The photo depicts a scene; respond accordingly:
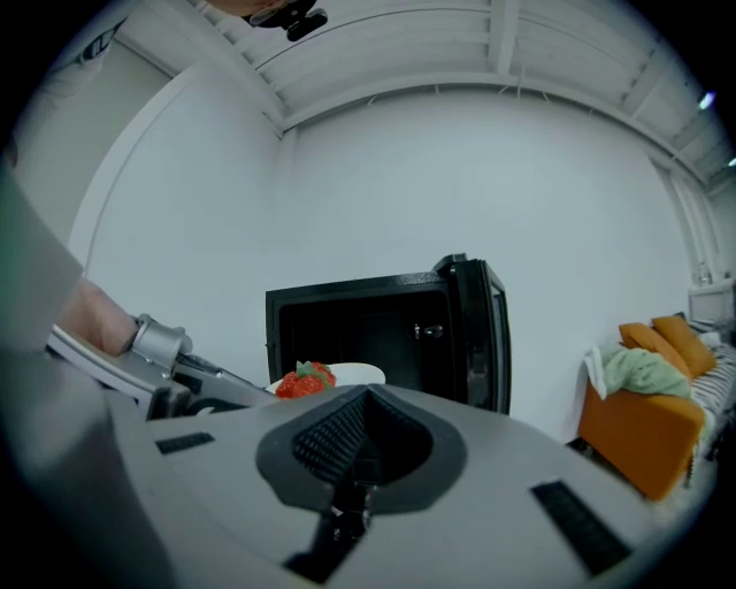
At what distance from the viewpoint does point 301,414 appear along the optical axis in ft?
0.224

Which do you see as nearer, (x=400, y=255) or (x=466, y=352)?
(x=466, y=352)

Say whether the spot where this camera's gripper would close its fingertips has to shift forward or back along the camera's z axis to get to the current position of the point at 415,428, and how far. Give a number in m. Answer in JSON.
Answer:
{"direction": "back", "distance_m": 0.042}

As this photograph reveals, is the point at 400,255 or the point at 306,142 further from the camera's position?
the point at 306,142

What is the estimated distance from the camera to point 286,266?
1.010m

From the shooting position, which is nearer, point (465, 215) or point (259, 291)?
point (465, 215)

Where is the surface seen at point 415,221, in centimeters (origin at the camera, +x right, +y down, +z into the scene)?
(24.3, -39.2, 86.3)

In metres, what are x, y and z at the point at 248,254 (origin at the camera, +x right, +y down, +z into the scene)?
(-0.732, -0.247, 0.916)

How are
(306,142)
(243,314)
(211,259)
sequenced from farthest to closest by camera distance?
1. (306,142)
2. (243,314)
3. (211,259)

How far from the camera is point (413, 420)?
0.067 m

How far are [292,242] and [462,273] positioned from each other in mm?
1050

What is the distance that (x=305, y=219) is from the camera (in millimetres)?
1021

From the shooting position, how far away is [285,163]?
1.116 m

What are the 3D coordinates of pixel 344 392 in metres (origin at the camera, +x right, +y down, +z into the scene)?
(-0.016, 0.060, 0.098)

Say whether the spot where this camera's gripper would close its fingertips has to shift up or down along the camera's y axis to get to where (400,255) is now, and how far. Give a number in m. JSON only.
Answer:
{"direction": "up", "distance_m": 0.254}

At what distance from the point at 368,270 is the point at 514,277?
74.5 centimetres

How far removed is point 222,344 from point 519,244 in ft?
5.204

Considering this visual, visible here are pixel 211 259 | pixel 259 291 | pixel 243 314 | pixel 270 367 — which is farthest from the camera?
pixel 259 291

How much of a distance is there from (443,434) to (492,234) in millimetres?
998

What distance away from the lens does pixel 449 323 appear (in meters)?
0.269

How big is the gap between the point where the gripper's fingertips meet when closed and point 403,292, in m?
0.198

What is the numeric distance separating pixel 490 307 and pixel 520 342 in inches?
29.61

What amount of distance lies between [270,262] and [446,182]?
118.5 cm

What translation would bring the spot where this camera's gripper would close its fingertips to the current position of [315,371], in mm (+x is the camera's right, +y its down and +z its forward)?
(-54, 32, 76)

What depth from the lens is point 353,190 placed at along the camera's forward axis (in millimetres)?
972

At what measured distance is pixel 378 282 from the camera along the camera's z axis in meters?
0.294

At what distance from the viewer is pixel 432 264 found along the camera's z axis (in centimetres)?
82.3
